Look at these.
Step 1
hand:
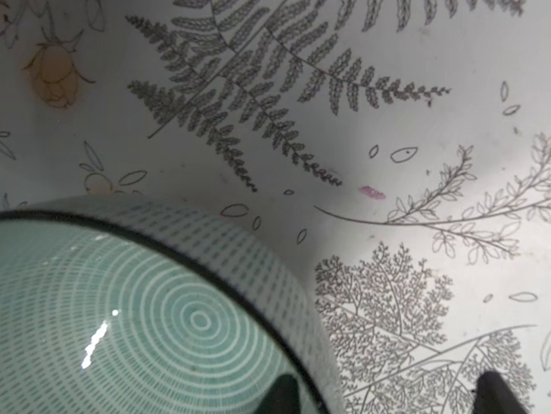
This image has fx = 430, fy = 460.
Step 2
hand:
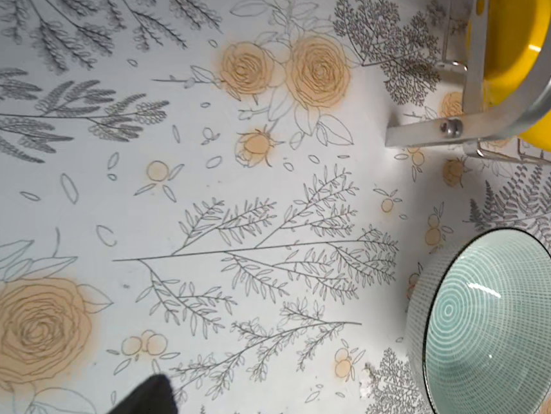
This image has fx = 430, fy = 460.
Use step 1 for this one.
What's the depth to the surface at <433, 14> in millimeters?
109 millimetres
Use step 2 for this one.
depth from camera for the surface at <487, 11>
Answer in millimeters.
192 millimetres
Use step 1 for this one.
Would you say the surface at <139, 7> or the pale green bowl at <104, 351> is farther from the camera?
the pale green bowl at <104, 351>
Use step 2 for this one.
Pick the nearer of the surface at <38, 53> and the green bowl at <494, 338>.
the surface at <38, 53>
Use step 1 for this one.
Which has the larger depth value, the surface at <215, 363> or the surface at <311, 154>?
the surface at <215, 363>
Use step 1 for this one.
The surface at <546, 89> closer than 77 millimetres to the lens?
no
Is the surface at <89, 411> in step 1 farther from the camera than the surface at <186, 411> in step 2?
no
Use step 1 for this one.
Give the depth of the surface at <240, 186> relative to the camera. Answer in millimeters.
150 millimetres
